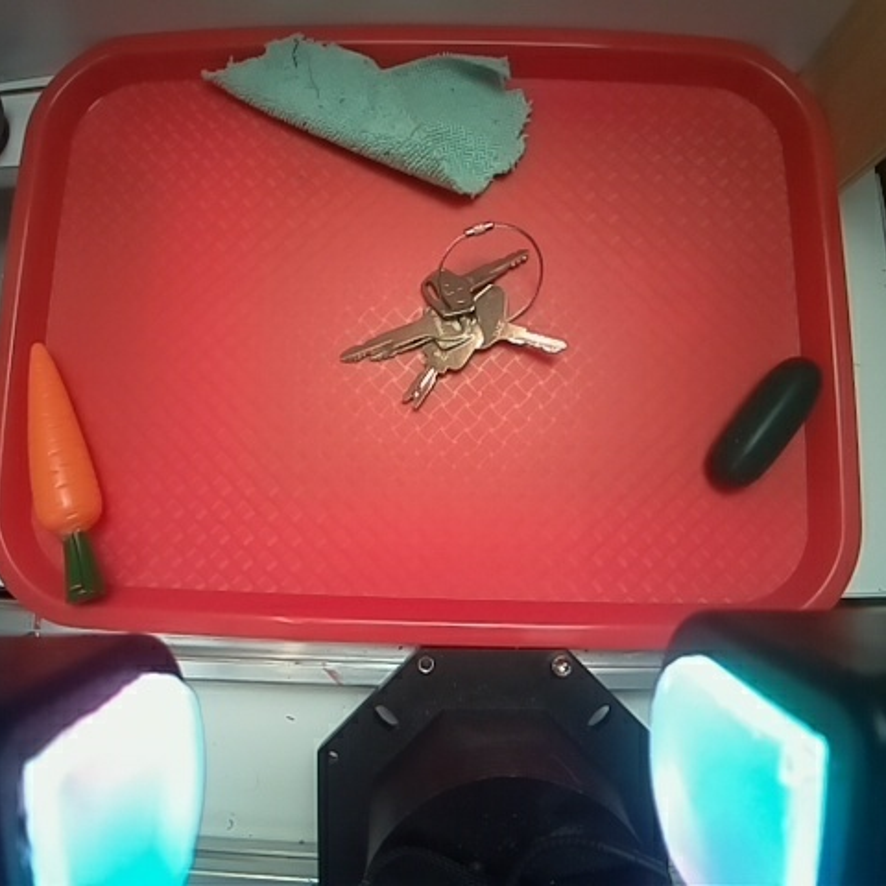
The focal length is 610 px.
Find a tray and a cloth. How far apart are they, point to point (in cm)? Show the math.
Tray: pixel (211, 536), depth ≈ 29.6 cm
Cloth: pixel (388, 100), depth ≈ 30.2 cm
Gap across the image ≈ 23.5 cm
Depth gap = 30.2 - 29.6 = 0.6 cm
Straight-line distance = √(gap across the image² + depth gap²) = √(23.5² + 0.6²) = 23.5 cm
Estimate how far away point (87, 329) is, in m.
0.310
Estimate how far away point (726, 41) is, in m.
0.296
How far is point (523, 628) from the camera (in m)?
0.273
